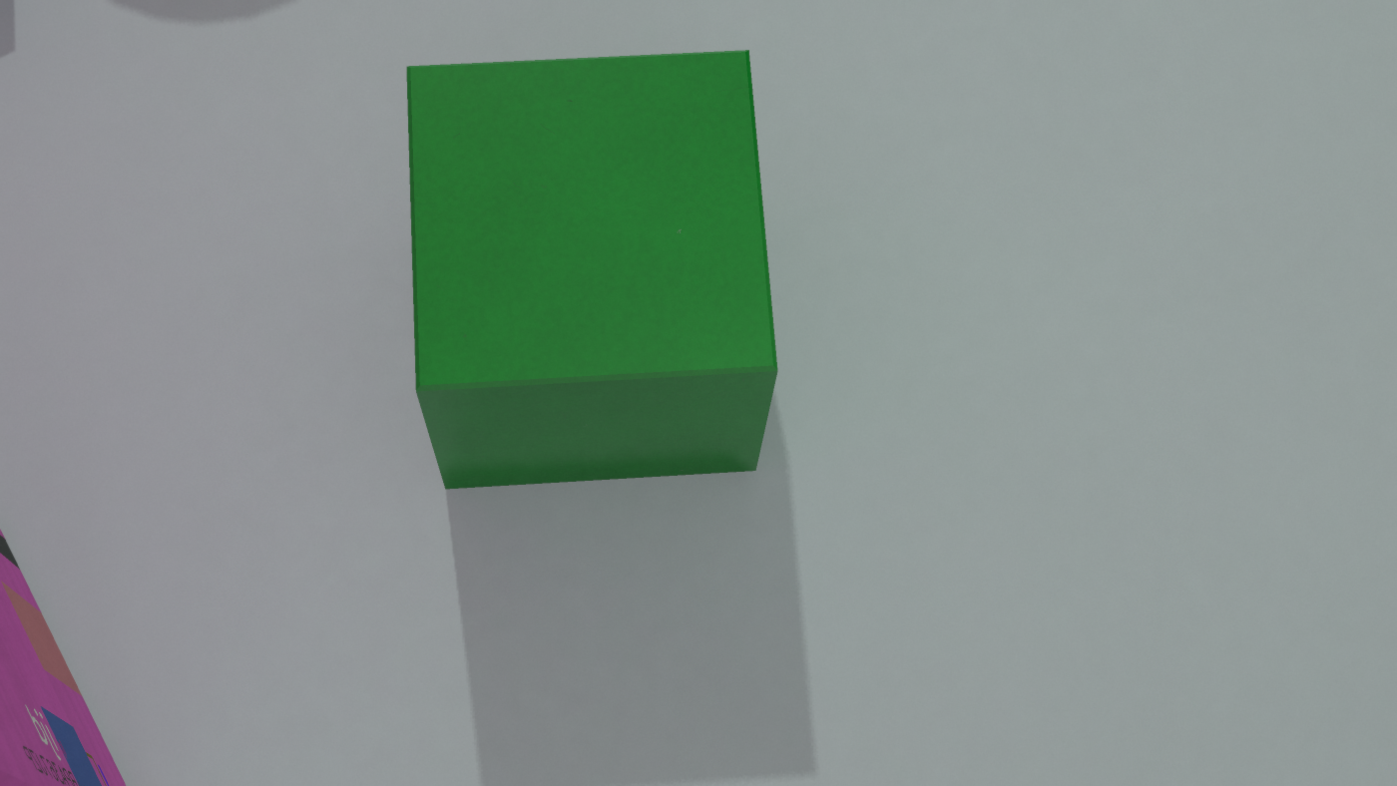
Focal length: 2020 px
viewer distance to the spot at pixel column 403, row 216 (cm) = 28.0
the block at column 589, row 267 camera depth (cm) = 23.4
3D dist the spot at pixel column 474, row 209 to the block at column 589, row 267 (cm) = 1.5
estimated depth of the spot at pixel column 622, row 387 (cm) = 23.3
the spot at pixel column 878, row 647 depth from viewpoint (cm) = 26.3
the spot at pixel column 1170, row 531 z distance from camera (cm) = 26.9
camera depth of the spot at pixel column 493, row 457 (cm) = 25.5
